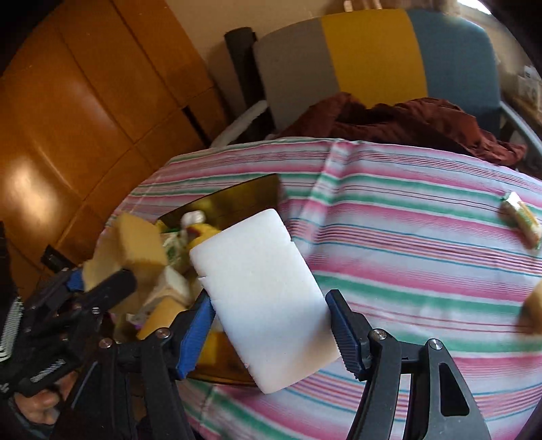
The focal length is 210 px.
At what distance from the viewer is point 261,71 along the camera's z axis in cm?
77.9

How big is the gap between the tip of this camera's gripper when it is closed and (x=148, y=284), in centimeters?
10.0

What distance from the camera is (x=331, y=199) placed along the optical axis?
0.31m

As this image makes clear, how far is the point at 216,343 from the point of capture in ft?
0.76

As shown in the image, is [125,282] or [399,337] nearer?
[125,282]

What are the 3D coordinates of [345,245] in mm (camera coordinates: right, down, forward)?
(94, 10, 246)

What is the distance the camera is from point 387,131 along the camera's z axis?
377 mm

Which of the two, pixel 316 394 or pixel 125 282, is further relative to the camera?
pixel 316 394

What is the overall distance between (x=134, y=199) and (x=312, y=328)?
892 millimetres

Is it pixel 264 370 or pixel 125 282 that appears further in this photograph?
pixel 125 282

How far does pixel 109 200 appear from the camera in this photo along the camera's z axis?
77.1cm

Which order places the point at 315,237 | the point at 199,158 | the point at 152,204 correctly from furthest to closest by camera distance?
the point at 199,158
the point at 152,204
the point at 315,237

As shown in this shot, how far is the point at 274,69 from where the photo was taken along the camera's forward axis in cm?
74.5

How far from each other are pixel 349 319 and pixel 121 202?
1.09m

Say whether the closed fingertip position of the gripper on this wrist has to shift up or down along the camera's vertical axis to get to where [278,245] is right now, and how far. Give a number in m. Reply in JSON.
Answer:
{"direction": "up", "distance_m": 0.032}

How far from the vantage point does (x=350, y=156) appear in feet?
1.17

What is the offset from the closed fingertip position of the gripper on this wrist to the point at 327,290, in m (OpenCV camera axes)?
(0.063, 0.023, 0.092)

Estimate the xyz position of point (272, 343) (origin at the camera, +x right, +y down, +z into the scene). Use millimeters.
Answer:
(1, 55, 100)

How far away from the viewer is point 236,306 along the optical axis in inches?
4.09

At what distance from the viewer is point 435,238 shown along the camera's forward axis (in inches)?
7.87

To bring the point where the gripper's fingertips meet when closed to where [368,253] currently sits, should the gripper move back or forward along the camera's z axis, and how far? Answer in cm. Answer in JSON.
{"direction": "forward", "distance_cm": 9.9}

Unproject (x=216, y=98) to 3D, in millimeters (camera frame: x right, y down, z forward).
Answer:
(-369, -974, 1193)

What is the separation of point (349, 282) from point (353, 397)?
0.13 metres

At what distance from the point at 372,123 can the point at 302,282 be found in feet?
1.66

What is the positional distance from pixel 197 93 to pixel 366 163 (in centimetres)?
127.2

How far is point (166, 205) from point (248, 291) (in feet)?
1.72

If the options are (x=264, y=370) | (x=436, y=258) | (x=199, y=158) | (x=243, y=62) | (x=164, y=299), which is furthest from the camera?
(x=243, y=62)
